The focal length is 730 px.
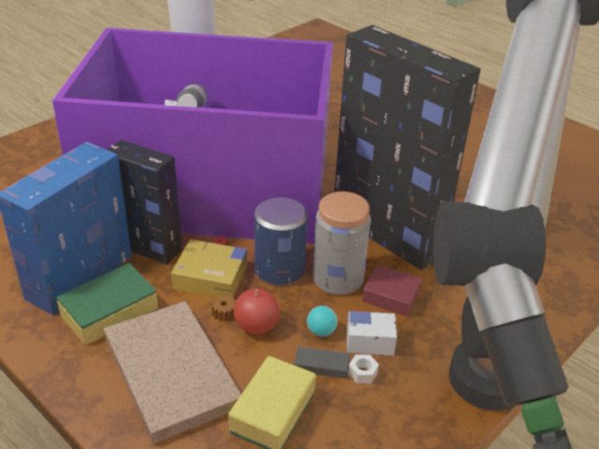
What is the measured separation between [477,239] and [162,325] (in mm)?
495

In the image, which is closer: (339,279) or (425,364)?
(425,364)

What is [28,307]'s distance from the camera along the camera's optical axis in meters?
1.00

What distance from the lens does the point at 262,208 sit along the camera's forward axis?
1019mm

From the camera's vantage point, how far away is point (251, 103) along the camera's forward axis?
1275 mm

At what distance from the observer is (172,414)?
844mm

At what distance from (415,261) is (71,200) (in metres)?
0.50

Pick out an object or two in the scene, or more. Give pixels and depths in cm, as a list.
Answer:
- gear [223, 308]: 99.1 cm
- jar [341, 242]: 98.0 cm
- ball [322, 321]: 95.5 cm
- box [209, 268]: 103.3 cm

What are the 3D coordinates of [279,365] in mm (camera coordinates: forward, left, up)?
(890, 25, -172)

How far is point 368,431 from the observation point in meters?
0.86

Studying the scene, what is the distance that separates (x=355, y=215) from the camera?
3.184 feet

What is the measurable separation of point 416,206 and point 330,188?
0.804 ft

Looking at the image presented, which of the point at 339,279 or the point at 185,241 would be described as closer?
the point at 339,279

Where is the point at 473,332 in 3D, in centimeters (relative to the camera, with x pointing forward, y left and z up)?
(84.5, -20.1, -12.5)

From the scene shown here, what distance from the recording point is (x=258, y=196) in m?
1.09

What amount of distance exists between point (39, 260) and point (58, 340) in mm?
110

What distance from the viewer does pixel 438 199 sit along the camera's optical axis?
1.02m

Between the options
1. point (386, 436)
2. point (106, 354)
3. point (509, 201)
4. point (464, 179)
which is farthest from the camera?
point (464, 179)
